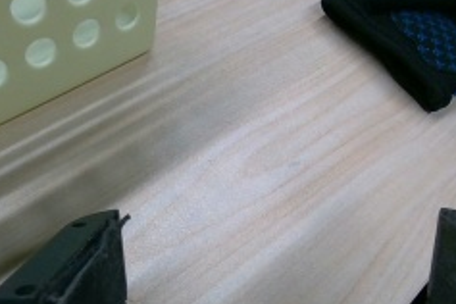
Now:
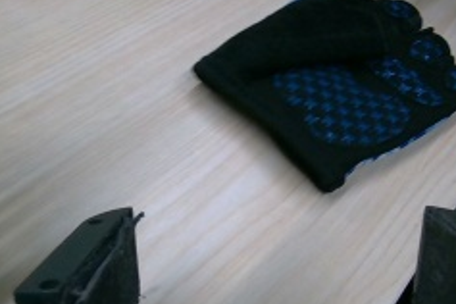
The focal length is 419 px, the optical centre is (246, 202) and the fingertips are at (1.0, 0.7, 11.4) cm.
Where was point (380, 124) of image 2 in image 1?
out of view
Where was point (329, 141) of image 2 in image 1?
[438, 67]
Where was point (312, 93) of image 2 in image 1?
[423, 29]
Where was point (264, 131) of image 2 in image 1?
[377, 59]
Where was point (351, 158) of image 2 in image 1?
out of view
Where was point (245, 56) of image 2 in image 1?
out of view
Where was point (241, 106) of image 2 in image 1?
[360, 36]
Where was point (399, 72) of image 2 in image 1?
out of view
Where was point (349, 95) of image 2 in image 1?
[453, 35]
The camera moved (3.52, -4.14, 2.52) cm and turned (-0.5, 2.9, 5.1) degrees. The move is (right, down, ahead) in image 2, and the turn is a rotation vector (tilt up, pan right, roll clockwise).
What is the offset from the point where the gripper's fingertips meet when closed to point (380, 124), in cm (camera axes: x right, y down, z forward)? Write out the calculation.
In image 1: out of view, so can't triangulate
Depth ≈ 15.8 cm
Right of the camera = (x - centre x) · depth / focal length = (380 - 246) · 15.8 / 419 = 5.1 cm
Down from the camera = (y - centre y) · depth / focal length = (124 - 202) · 15.8 / 419 = -2.9 cm
Offset = (right, down, depth) - fingertips = (5.1, -2.9, 15.8) - (1.0, 0.7, 11.4) = (4.1, -3.6, 4.4) cm
Is that point where the fingertips would close? no
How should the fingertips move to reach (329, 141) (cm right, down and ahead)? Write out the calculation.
In image 1: (438, 67)
Lens distortion: small
Without the rotation = (438, 67) rotated by (0.5, -2.9, -5.1) degrees = (401, 50)
Shift in y = 50 - 141 = -91 px
Pixels from centre = 50 - 202 = -152 px
Depth = (focal length · move down - pixels from centre · move ahead) / shift = (419 · (-4.14) - (-152) · 2.52) / (-91) = (-1734.66 - (-383.04)) / (-91) = -1351.62 / (-91) = 14.9 cm
Right of the camera = (x - centre x) · depth / focal length = (329 - 246) · 14.9 / 419 = 3.0 cm
Down from the camera = (y - centre y) · depth / focal length = (141 - 202) · 14.9 / 419 = -2.2 cm
Offset = (right, down, depth) - fingertips = (3.0, -2.2, 14.9) - (1.0, 0.7, 11.4) = (2.0, -2.9, 3.5) cm
Is that point where the fingertips would close? no
